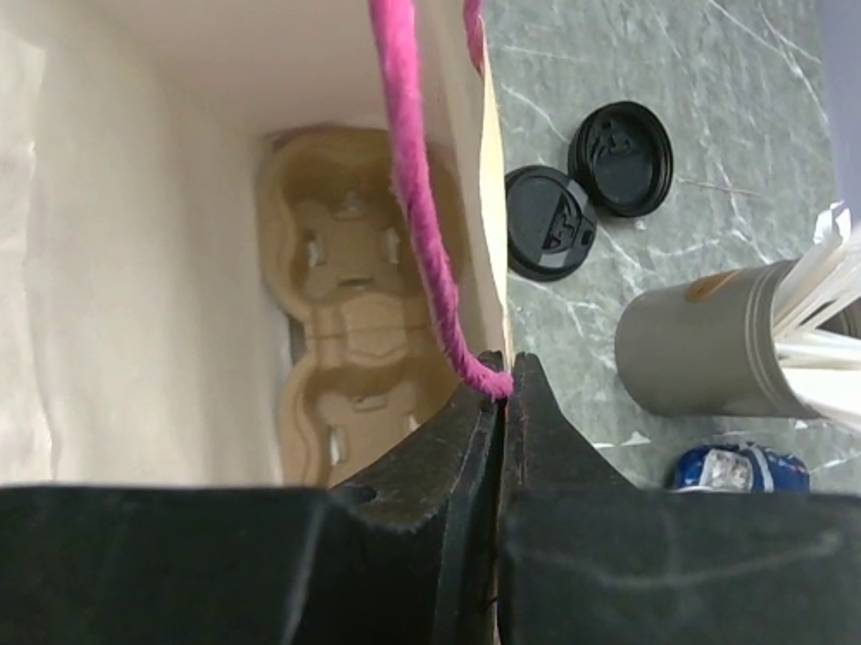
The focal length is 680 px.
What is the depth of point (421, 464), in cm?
8.5
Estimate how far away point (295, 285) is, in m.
0.350
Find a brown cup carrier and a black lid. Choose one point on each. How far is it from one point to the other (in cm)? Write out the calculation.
Brown cup carrier: at (371, 380), depth ≈ 35.2 cm
Black lid: at (620, 149), depth ≈ 55.0 cm
Difference in the image plane ≈ 22.1 cm
Depth difference = 55.0 - 35.2 = 19.8 cm
Distance = √(difference in the image plane² + depth difference²) = √(22.1² + 19.8²) = 29.7 cm
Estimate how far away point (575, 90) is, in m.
0.563
